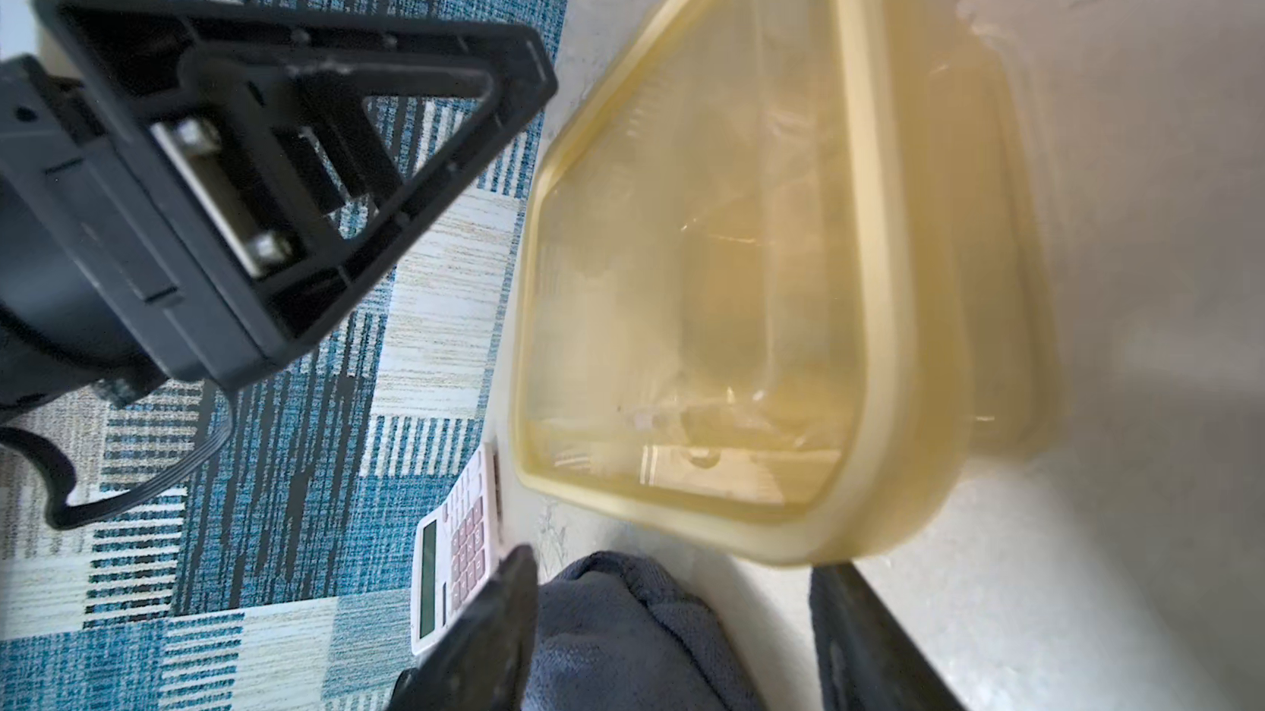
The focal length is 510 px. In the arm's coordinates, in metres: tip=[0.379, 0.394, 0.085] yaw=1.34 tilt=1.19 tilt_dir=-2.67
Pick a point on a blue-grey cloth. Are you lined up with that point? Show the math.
Blue-grey cloth: pixel (635, 665)
Spot straight below the gripper: (909, 549)
Error right in the picture ≈ -0.075 m
Error up in the picture ≈ -0.037 m
Picture right, in the arm's axes = (cos(yaw), sin(yaw)) = (cos(1.34), sin(1.34)) = (0.229, 0.973)
Picture up, in the arm's axes = (-sin(yaw), cos(yaw)) = (-0.973, 0.229)
Move = error right · picture right + error up · picture up = -0.075 · (0.229, 0.973) + (-0.037) · (-0.973, 0.229) = (0.019, -0.081) m
Target = tip + move = (0.379, 0.394) + (0.019, -0.081) = (0.398, 0.313) m
Length of the move = √(0.019² + (-0.081)²) = 0.083 m
Lined up (within 0.02 m)? 0.083 ≥ 0.02, so no
